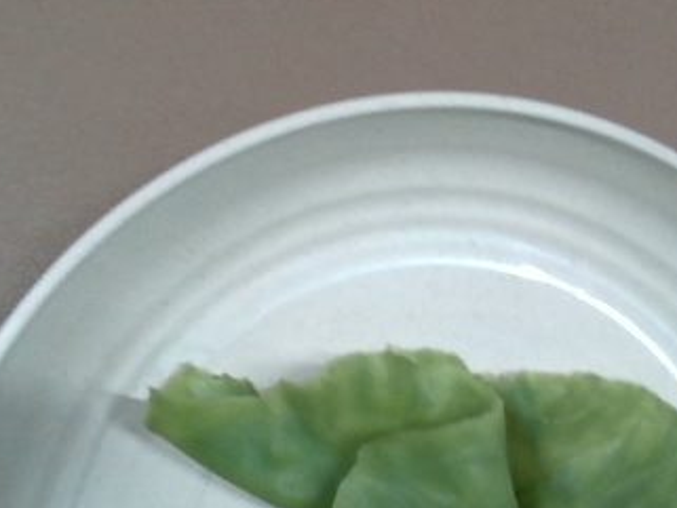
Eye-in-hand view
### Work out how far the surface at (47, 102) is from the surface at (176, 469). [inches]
3.3

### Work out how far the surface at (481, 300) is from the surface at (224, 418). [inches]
2.4

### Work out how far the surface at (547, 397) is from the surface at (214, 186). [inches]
3.1

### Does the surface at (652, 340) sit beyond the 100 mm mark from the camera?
yes

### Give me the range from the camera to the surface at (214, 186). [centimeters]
15.9

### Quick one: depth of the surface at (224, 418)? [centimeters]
15.6

